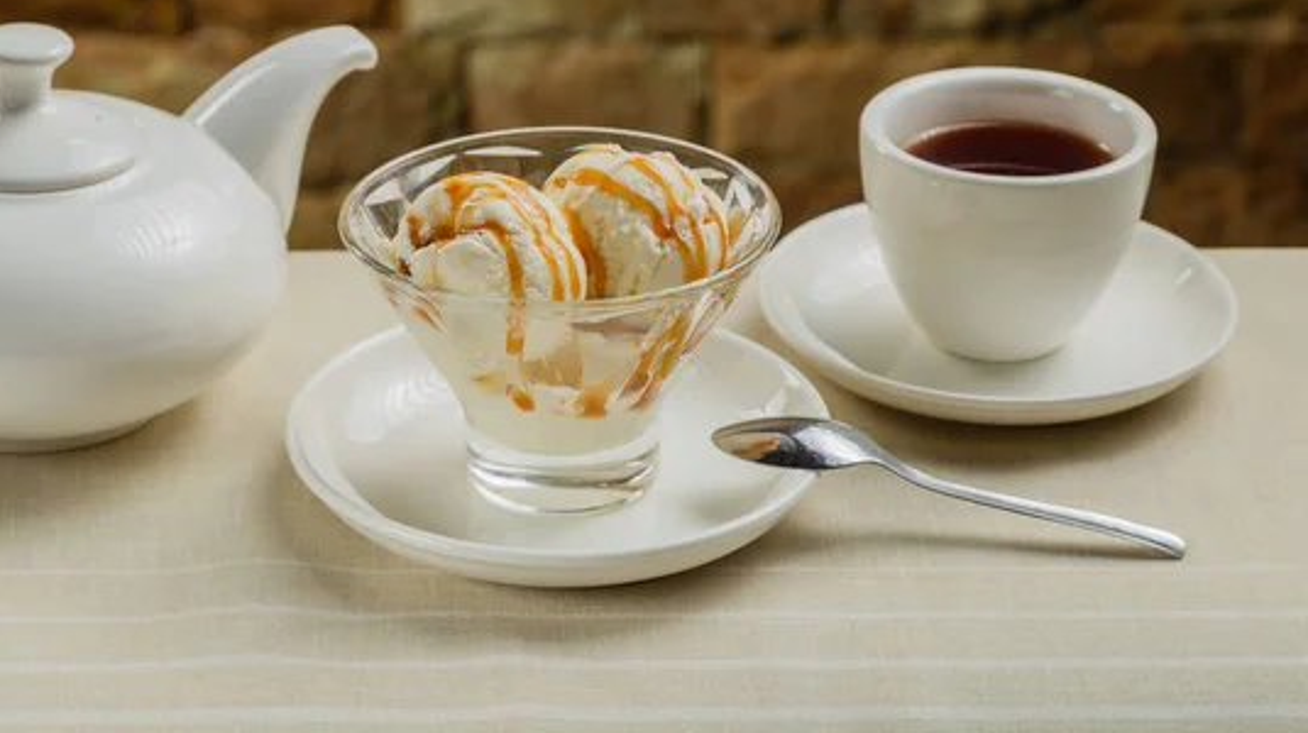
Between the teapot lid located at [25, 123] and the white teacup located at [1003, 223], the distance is 29 centimetres.
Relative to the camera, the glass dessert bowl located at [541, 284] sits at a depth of 89 centimetres.
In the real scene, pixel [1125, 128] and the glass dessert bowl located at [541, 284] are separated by 21 centimetres, point to point.
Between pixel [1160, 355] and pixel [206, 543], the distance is 31 centimetres.
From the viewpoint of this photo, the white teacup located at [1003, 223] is 96 centimetres away.
